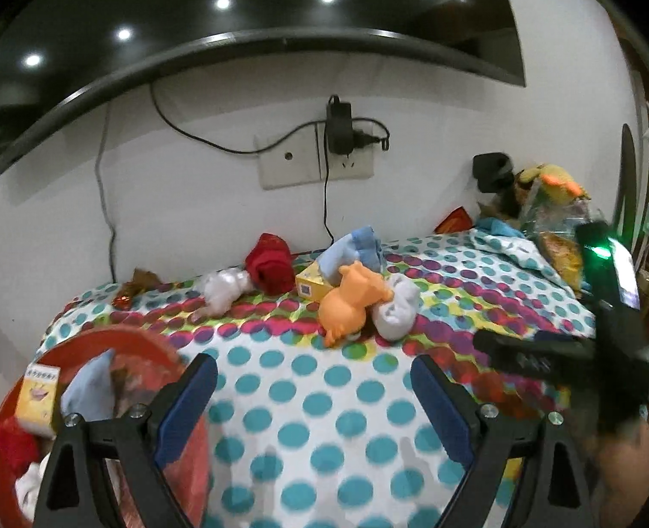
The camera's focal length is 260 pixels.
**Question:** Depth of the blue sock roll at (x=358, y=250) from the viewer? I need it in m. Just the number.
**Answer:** 0.275

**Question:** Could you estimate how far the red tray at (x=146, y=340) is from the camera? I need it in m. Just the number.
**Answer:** 0.219

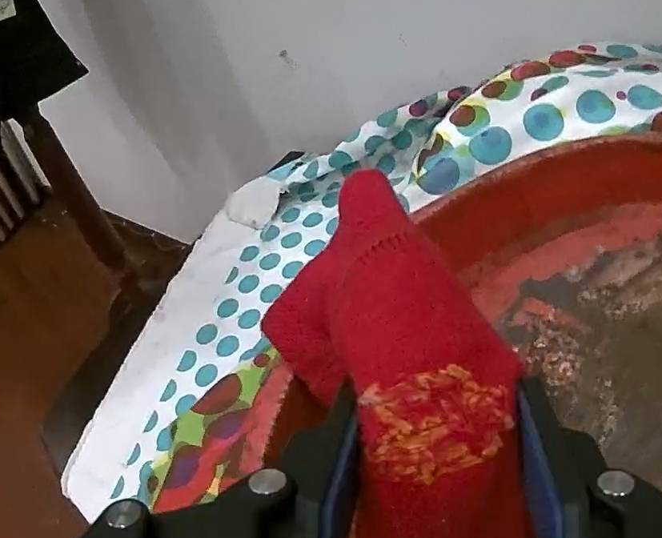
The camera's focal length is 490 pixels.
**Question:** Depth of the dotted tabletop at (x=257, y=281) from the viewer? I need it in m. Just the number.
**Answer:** 0.503

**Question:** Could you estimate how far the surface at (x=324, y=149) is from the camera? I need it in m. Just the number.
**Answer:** 0.656

